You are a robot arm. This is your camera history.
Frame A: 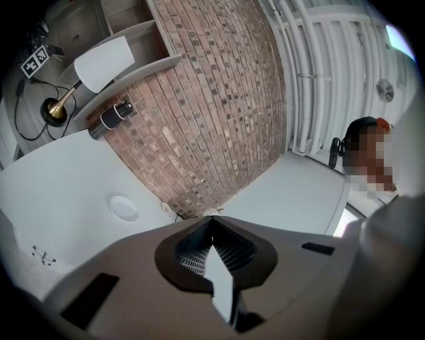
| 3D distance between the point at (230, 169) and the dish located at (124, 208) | 87.7 cm |
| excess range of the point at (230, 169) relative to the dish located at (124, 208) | 64.0 cm |
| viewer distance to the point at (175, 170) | 71.6 cm |
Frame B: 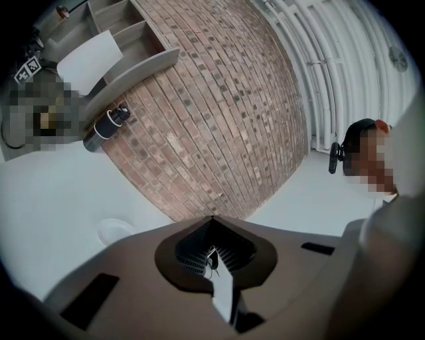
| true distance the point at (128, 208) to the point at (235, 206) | 77.6 cm |
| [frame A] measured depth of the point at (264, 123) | 94.3 cm |
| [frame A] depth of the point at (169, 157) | 65.1 cm |
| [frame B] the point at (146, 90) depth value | 36.7 cm |
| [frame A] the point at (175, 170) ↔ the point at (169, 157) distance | 11.1 cm |
